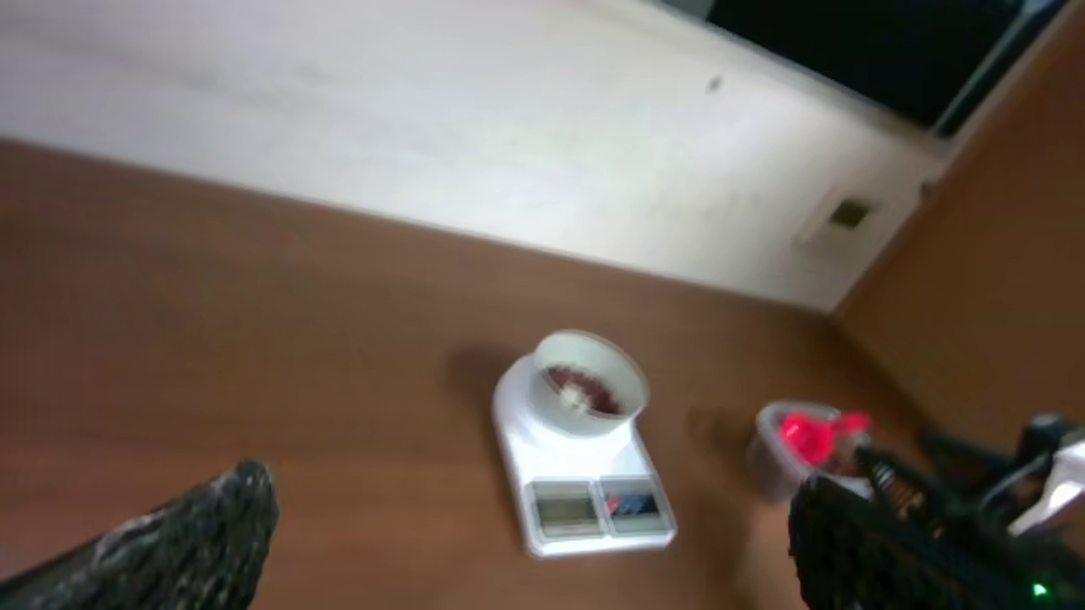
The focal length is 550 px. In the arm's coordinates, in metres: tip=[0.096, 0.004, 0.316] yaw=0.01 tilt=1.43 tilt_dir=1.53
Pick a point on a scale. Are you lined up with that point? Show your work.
Scale: at (589, 500)
Where the gripper would land if lowered straight down: below the image
Error right in the image ≈ 0.173 m
Error up in the image ≈ 0.258 m
Image right, in the arm's axes = (cos(yaw), sin(yaw)) = (cos(0.01), sin(0.01)) = (1.000, 0.010)
Image up, in the arm's axes = (-sin(yaw), cos(yaw)) = (-0.010, 1.000)
Move = error right × image right + error up × image up = 0.173 × (1.000, 0.010) + 0.258 × (-0.010, 1.000) = (0.170, 0.260) m
New position = tip + move = (0.096, 0.004) + (0.170, 0.260) = (0.266, 0.264) m
Length of the move = √(0.170² + 0.260²) = 0.311 m
Lined up (within 0.02 m)? 0.311 ≥ 0.02, so no
